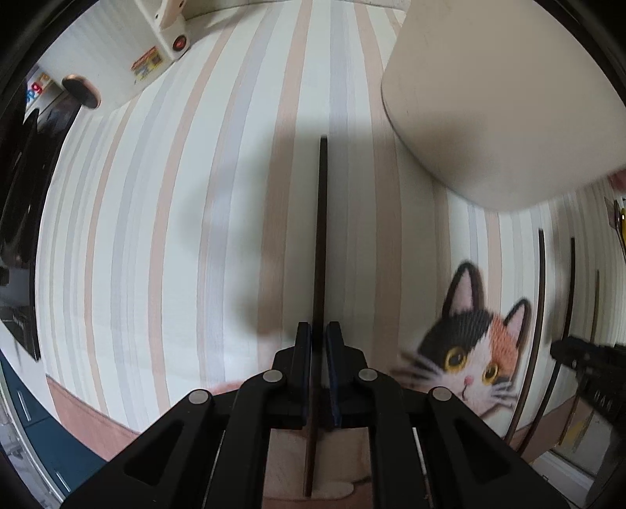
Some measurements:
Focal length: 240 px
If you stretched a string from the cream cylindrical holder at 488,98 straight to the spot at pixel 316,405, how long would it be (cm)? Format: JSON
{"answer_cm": 24.9}
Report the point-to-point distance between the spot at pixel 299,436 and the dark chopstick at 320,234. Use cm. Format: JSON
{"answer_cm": 12.1}
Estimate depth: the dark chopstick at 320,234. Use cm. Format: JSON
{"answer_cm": 12.8}
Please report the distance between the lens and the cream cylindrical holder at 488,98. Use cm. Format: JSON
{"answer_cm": 11.3}
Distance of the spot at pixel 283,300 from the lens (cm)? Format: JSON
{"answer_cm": 12.5}
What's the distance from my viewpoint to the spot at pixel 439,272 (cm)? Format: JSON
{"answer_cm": 12.7}
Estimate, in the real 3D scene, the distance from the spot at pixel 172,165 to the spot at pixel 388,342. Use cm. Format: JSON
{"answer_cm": 17.7}
